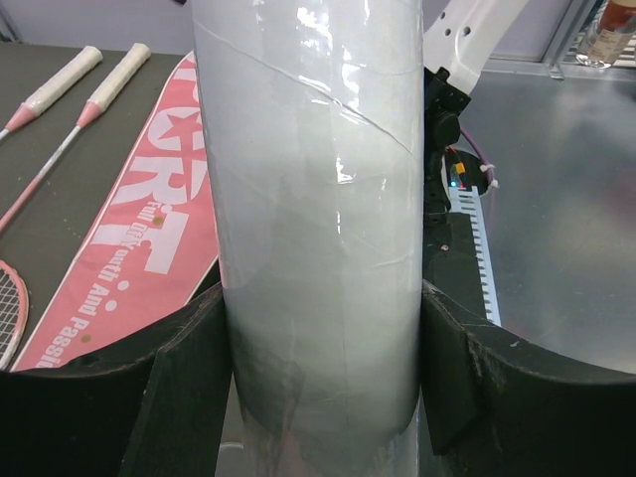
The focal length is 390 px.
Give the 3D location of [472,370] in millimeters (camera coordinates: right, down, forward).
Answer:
(33, 29, 84)

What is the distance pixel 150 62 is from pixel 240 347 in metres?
0.700

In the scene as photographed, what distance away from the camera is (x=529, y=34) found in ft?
2.154

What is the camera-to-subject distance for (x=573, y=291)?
0.426 metres

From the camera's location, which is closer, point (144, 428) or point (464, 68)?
point (144, 428)

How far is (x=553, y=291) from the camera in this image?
0.426 metres

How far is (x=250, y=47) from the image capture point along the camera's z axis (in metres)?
0.084

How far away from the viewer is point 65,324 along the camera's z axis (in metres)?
0.376

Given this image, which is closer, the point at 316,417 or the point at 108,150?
the point at 316,417

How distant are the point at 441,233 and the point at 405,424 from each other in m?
0.368

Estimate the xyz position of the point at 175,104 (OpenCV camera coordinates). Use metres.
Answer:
(-0.218, -0.198, 0.571)

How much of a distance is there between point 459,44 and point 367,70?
34.6 centimetres

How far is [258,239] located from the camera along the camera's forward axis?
0.316 feet

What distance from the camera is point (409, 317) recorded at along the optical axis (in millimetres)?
111

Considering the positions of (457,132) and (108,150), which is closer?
(457,132)

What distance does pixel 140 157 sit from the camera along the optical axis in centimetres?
51.6

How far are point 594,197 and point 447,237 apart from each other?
0.732ft
